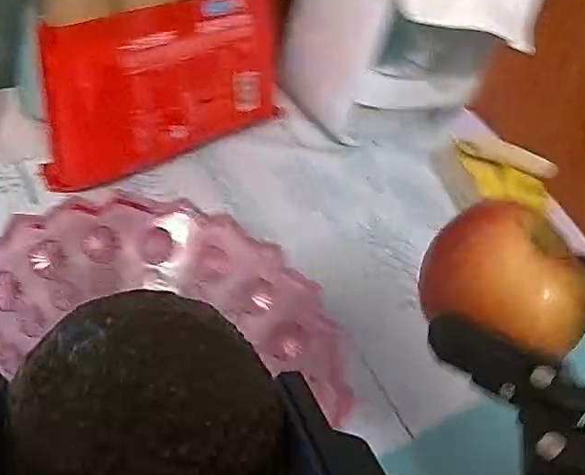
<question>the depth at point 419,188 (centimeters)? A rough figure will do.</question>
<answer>68 cm</answer>
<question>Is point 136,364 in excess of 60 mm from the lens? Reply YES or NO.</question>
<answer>YES</answer>
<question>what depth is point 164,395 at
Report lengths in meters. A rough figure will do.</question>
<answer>0.09 m</answer>
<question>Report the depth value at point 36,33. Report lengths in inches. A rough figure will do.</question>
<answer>16 in</answer>
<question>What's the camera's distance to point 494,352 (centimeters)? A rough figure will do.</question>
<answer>17 cm</answer>
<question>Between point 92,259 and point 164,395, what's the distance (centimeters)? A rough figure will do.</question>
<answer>35 cm</answer>
